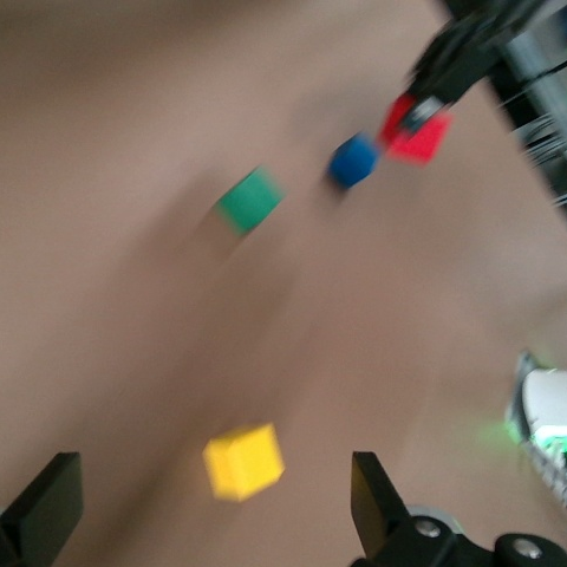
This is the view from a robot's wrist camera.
The estimated width of the blue cube near (352, 161) is 0.08 m.
Relative to the camera, the yellow cube near (243, 461) sits at a depth of 0.42 m.
The red block near (416, 132) lies at a distance from the blue cube near (352, 161) of about 0.15 m.
From the lens, the blue cube near (352, 161) is about 0.69 m away.
